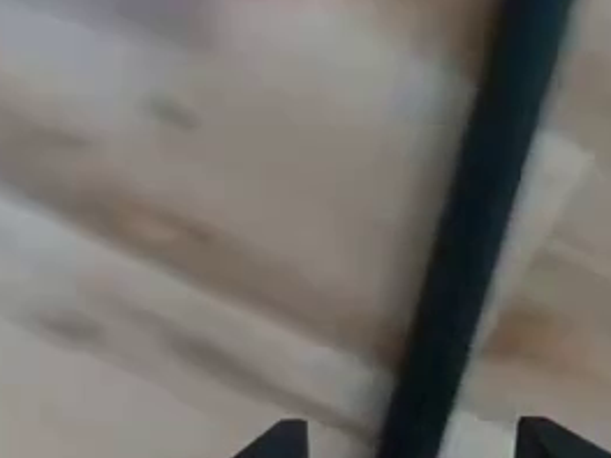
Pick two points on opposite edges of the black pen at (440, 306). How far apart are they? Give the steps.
Real size ~ 1.0 cm
Edges: (417, 299), (481, 319)
Size in the image = sqrt((481 - 417)**2 + (319 - 299)**2) = 67 px
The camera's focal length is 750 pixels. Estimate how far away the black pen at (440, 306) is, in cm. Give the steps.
Distance = focal length * real size / size in the image = 750 * 1.0 / 67 = 11.2 cm
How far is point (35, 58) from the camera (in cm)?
10.5
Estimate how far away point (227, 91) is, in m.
0.106
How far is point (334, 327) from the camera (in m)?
0.117
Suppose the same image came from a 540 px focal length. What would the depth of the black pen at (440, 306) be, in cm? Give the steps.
Distance = focal length * real size / size in the image = 540 * 1.0 / 67 = 8.1 cm
